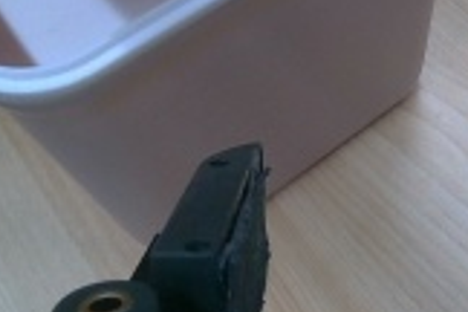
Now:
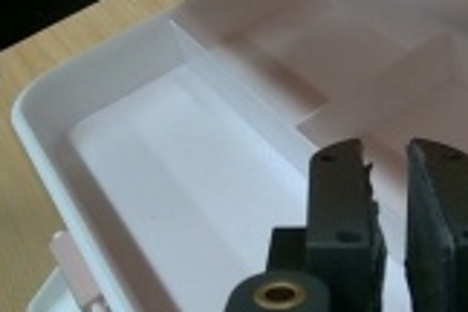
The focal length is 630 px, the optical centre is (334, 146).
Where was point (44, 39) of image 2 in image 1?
out of view
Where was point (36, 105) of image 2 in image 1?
out of view
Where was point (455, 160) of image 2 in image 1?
on the gripper
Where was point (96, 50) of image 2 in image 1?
out of view
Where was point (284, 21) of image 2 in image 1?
out of view
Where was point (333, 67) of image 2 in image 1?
out of view
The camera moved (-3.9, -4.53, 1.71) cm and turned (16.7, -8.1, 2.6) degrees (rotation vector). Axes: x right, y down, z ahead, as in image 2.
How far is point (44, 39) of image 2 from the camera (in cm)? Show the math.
Same point in image 1: out of view, so can't triangulate
Depth by eye: about 55.9 cm
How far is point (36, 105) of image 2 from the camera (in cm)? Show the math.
Same point in image 1: out of view, so can't triangulate
Depth by eye: about 26.0 cm
